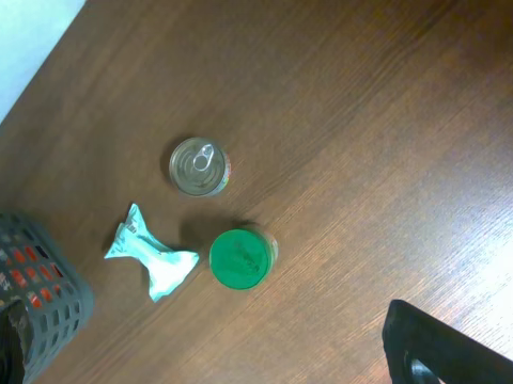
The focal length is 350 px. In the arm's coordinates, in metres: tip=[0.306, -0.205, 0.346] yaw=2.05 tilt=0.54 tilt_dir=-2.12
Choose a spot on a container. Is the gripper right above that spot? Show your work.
Container: at (199, 160)
Going straight down, the gripper lands at: (295, 227)
Gap right in the image ~ -0.116 m
Gap up in the image ~ 0.084 m
Image right, in the arm's axes = (cos(yaw), sin(yaw)) = (cos(2.05), sin(2.05)) = (-0.461, 0.887)
Image up, in the arm's axes = (-sin(yaw), cos(yaw)) = (-0.887, -0.461)
Move = gap right * image right + gap up * image up = -0.116 * (-0.461, 0.887) + 0.084 * (-0.887, -0.461) = (-0.021, -0.142) m
Target = tip + move = (0.306, -0.205) + (-0.021, -0.142) = (0.285, -0.347) m
Length of the move = sqrt((-0.021)**2 + (-0.142)**2) = 0.144 m
Lined up (within 0.02 m)? 0.144 >= 0.02, so no
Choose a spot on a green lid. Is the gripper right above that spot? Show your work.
Green lid: at (239, 250)
Going straight down, the gripper lands at: (295, 227)
Gap right in the image ~ -0.052 m
Gap up in the image ~ -0.020 m
Image right, in the arm's axes = (cos(yaw), sin(yaw)) = (cos(2.05), sin(2.05)) = (-0.461, 0.887)
Image up, in the arm's axes = (-sin(yaw), cos(yaw)) = (-0.887, -0.461)
Move = gap right * image right + gap up * image up = -0.052 * (-0.461, 0.887) + (-0.020) * (-0.887, -0.461) = (0.042, -0.037) m
Target = tip + move = (0.306, -0.205) + (0.042, -0.037) = (0.348, -0.242) m
Length of the move = sqrt(0.042**2 + (-0.037)**2) = 0.056 m
Lined up (within 0.02 m)? 0.056 >= 0.02, so no
